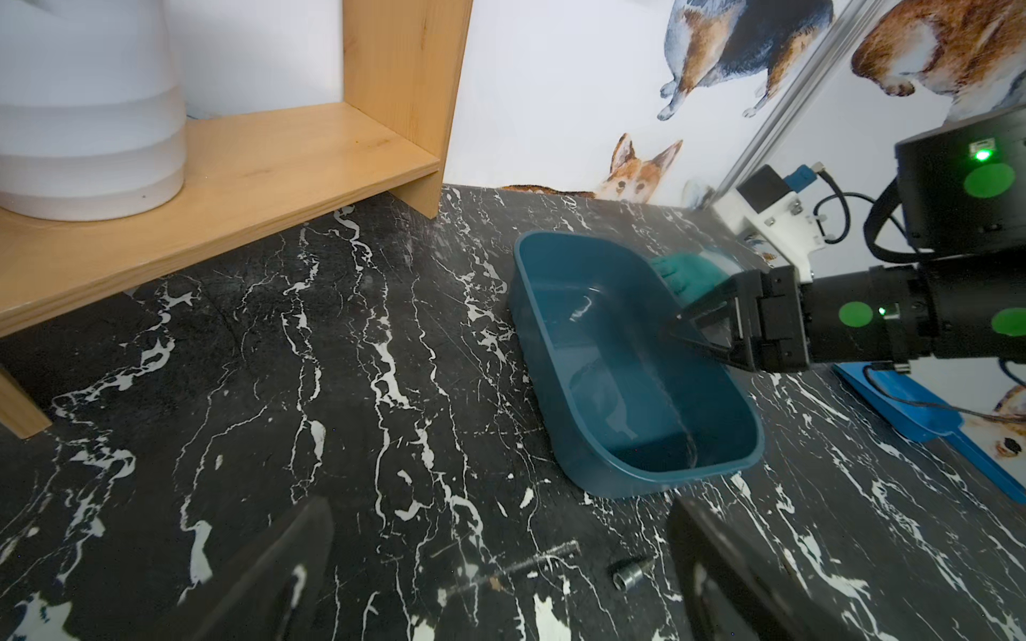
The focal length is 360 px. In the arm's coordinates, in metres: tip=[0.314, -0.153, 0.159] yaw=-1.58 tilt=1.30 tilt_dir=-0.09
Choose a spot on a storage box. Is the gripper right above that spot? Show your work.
Storage box: at (611, 471)
Spot straight below the gripper: (422, 620)
Gap right in the image ≈ 0.099 m
Gap up in the image ≈ 0.067 m
Image right, in the arm's axes = (cos(yaw), sin(yaw)) = (cos(-1.58), sin(-1.58)) = (-0.009, -1.000)
Image up, in the arm's axes = (-sin(yaw), cos(yaw)) = (1.000, -0.009)
Move = gap right × image right + gap up × image up = 0.099 × (-0.009, -1.000) + 0.067 × (1.000, -0.009) = (0.066, -0.100) m
New position = tip + move = (0.314, -0.153) + (0.066, -0.100) = (0.380, -0.253) m
Distance to move = √(0.066² + (-0.100)²) = 0.120 m
Lined up (within 0.02 m)? 0.120 ≥ 0.02, so no
